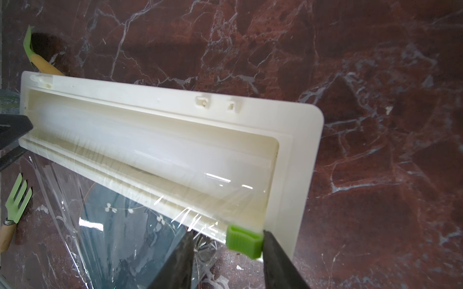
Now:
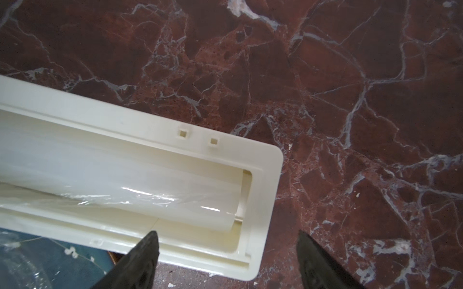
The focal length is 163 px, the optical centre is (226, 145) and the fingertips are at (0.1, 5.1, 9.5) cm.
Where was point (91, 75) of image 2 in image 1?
[165, 76]
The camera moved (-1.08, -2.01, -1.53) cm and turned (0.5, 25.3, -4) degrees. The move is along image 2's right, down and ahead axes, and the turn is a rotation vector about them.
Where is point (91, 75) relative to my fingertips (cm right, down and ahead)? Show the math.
In image 1: (165, 76)
Lens distortion: small
Corrected for the turn = (165, 76) rotated by (-0.5, -25.3, 4) degrees = (67, 47)
Disparity in y = 47 - 75 = -28 px
Pixels from centre = 47 - 145 = -98 px
Depth = (focal length * move down - pixels from centre * move ahead) / disparity = (163 * (-2.01) - (-98) * (-1.53)) / (-28) = (-327.63 - 149.94) / (-28) = -477.57 / (-28) = 17.1 cm
Right of the camera ~ -14.2 cm
Down from the camera ~ -6.9 cm
From the fingertips = (right, down, depth) - fingertips = (-14.2, -6.9, 17.1) - (0.1, 5.1, 9.5) = (-14.3, -12.0, 7.6) cm
Is that point where the fingertips would close? no
